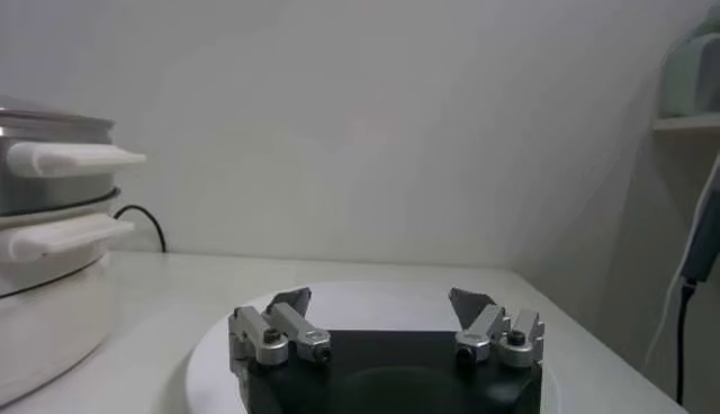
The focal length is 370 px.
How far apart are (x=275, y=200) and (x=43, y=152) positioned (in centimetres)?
40.2

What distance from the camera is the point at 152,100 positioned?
620 millimetres

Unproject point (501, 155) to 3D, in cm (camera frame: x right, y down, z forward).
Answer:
(23.9, -9.2, 64.0)

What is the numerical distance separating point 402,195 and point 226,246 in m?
0.328

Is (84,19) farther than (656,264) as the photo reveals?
No

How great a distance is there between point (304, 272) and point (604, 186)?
0.549 meters

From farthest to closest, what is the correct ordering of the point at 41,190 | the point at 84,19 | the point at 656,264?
the point at 656,264 → the point at 84,19 → the point at 41,190

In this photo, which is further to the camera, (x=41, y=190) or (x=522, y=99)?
(x=522, y=99)

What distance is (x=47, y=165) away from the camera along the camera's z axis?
9.96 inches

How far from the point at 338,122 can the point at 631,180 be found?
1.746 ft

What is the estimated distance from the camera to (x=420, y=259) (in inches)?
26.45

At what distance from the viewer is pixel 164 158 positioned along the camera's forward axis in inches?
24.99

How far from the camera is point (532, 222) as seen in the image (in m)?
0.663

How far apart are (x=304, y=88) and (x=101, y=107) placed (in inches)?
13.71

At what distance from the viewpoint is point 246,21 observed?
1.965 feet

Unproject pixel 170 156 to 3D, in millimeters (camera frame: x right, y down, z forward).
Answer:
(-335, -89, 635)

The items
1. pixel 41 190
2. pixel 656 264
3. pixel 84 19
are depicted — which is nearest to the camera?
pixel 41 190

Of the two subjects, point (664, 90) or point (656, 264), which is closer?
point (664, 90)

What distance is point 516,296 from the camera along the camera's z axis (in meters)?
0.552

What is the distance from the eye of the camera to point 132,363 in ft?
1.119

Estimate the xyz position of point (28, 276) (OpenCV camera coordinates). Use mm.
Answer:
(-251, 51, 274)

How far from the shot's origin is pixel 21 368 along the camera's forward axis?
10.86 inches

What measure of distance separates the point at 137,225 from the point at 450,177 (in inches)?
22.13
